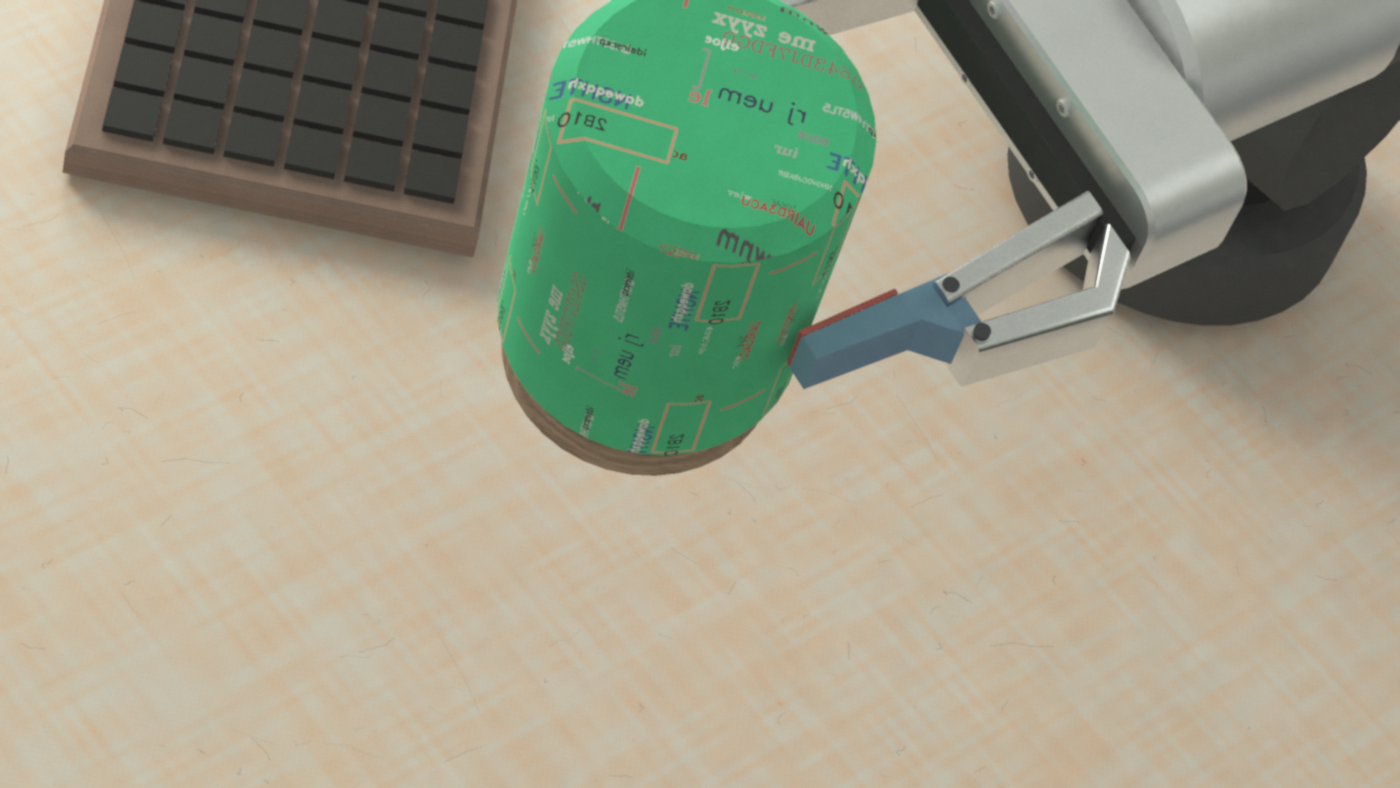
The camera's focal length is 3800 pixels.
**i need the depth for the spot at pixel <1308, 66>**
40.0 inches.

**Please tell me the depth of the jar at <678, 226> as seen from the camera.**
35.5 inches.

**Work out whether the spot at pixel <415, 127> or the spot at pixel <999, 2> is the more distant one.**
The spot at pixel <415, 127>.

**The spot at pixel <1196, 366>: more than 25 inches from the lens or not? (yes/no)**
Yes.

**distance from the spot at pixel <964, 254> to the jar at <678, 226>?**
13.8 inches.

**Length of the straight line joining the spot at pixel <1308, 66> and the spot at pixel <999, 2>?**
3.4 inches.

